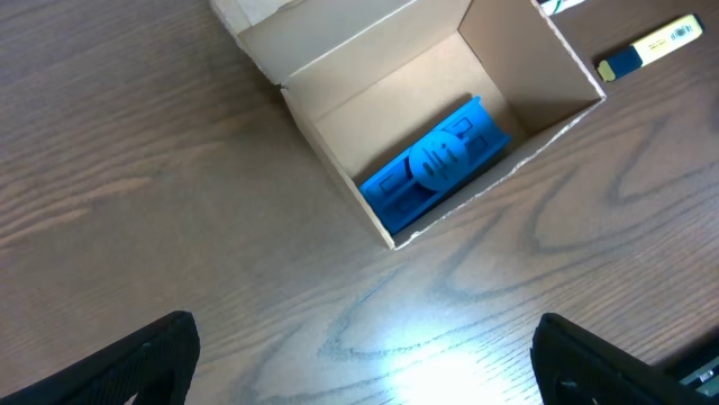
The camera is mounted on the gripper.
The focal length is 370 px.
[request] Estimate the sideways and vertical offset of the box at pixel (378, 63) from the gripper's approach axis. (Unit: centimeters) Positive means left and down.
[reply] (-1.4, -4.1)
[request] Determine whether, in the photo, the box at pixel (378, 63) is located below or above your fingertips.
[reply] above
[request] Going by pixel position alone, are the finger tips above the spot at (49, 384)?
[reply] yes
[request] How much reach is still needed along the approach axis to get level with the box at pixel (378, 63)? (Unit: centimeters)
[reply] 27.7
